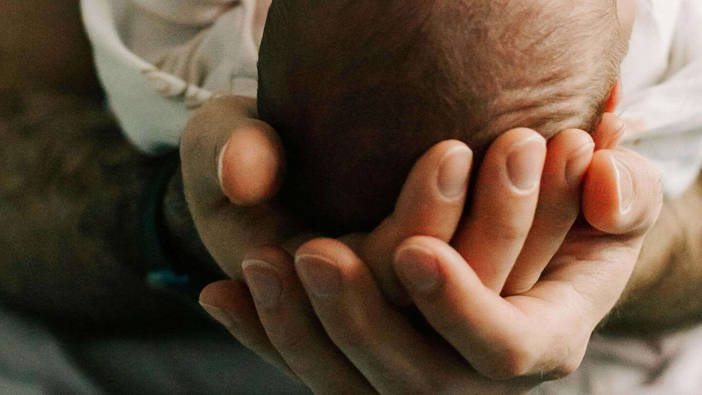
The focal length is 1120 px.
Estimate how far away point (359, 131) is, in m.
0.26
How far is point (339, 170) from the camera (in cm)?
25.9
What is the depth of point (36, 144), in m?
0.46
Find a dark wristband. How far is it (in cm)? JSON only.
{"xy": [163, 245], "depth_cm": 37.8}
